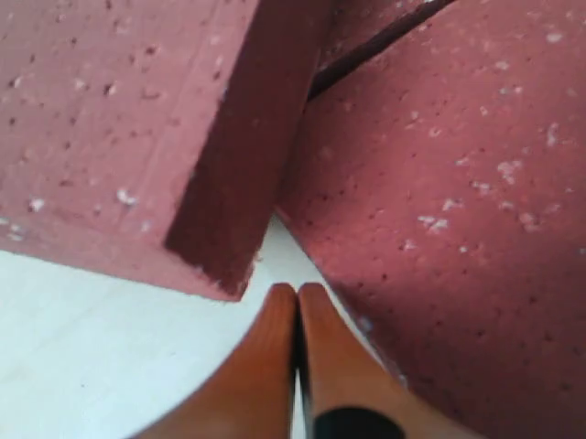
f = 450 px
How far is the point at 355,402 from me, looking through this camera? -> Roughly 0.066 meters.
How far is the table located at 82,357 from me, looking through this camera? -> Roughly 0.181 meters.
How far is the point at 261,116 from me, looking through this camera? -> Roughly 0.114 meters.
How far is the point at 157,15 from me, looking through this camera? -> Roughly 0.105 meters.
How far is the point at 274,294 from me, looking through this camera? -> Roughly 0.107 meters.
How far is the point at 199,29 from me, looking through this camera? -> Roughly 0.101 meters.
